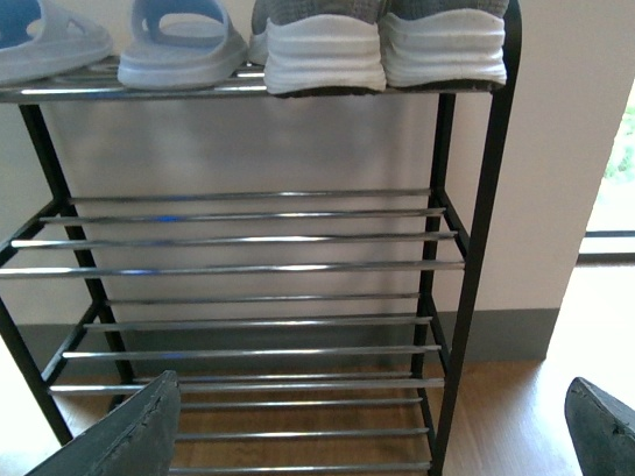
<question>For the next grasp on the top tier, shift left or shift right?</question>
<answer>left</answer>
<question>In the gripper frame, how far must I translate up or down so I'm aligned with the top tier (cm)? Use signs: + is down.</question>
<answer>-2.6</answer>
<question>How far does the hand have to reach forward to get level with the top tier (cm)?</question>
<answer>32.3</answer>
